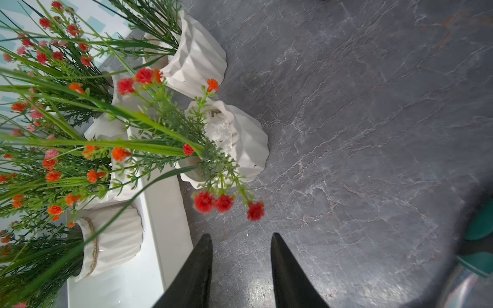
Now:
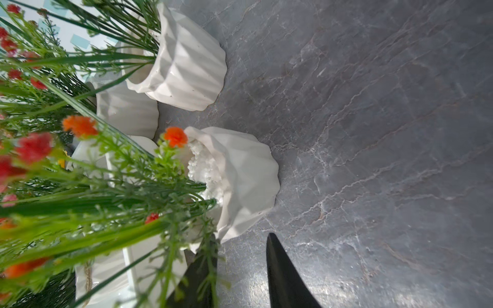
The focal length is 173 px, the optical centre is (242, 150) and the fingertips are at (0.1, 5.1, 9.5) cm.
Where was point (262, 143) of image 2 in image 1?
[256, 119]
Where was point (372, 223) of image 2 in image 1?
[334, 170]
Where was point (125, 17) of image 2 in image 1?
[155, 18]
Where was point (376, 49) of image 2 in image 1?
[334, 52]
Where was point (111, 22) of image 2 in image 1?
[146, 20]
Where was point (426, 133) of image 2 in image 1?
[365, 105]
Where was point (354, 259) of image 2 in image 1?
[323, 198]
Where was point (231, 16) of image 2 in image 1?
[231, 25]
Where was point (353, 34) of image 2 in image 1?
[320, 41]
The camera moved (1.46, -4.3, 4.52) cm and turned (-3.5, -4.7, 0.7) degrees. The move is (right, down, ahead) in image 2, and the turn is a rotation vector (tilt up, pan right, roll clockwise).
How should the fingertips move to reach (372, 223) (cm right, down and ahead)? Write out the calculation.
Match in image 1: (334, 170)
Lens distortion: small
Without the rotation = (334, 170) rotated by (3.5, 4.7, -0.7) degrees = (353, 159)
Disparity in y = 159 - 223 = -64 px
Pixels from centre = 159 - 150 = 9 px
Depth = (focal length * move down - pixels from centre * move ahead) / disparity = (173 * (-4.3) - 9 * 4.52) / (-64) = (-743.9 - 40.68) / (-64) = -784.58 / (-64) = 12.3 cm
Right of the camera: about 9.3 cm
Down from the camera: about 4.9 cm
Offset = (right, down, depth) - fingertips = (9.3, 4.9, 12.3) - (0.1, 5.1, 9.5) = (9.2, -0.2, 2.8) cm
Would the fingertips close on that exact spot? no
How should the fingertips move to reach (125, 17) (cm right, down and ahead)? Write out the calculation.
Match in image 1: (155, 18)
Lens distortion: small
Without the rotation = (155, 18) rotated by (3.5, 4.7, -0.7) degrees = (167, 7)
Disparity in x = 167 - 125 = 42 px
Pixels from centre = 167 - 242 = -75 px
Depth = (focal length * move right - pixels from centre * move ahead) / disparity = (173 * 1.46 - (-75) * 4.52) / 42 = (252.58 - (-339)) / 42 = 591.58 / 42 = 14.1 cm
Right of the camera: about -9.6 cm
Down from the camera: about -10.2 cm
Offset = (right, down, depth) - fingertips = (-9.6, -10.2, 14.1) - (0.1, 5.1, 9.5) = (-9.7, -15.3, 4.6) cm
Would the fingertips close on that exact spot? no
